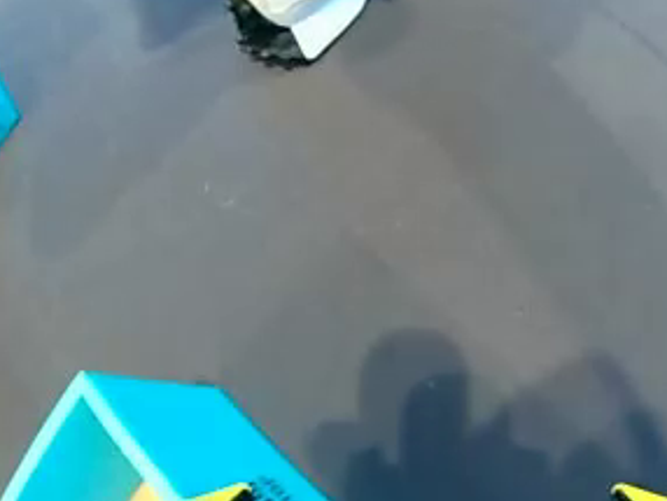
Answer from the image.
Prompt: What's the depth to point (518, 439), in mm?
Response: 279 millimeters.

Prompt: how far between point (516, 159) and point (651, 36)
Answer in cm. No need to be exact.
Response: 20 centimeters.

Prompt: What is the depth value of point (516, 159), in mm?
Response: 337 millimeters.

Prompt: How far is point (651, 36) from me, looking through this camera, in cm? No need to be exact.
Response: 35 centimeters.

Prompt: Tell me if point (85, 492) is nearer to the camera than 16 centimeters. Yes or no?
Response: No.

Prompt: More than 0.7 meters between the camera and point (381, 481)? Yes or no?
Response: No.

